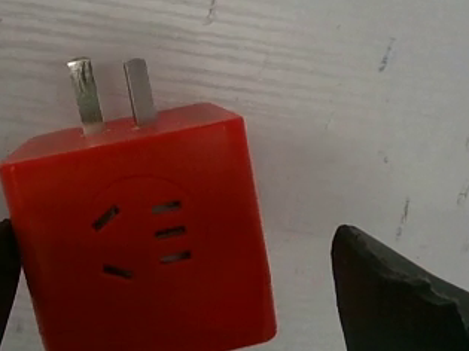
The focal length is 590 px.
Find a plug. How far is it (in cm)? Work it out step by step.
Location: (134, 208)
Edges: (16, 237), (253, 181)
Size in pixels = √((253 - 16)² + (237 - 181)²) = 244 px
True size ≈ 5.8 cm
Depth = focal length · true size / size in pixels = 590 · 5.8 / 244 = 14.0 cm
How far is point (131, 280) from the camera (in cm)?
14.0
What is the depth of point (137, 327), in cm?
14.3
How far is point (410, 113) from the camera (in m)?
0.206
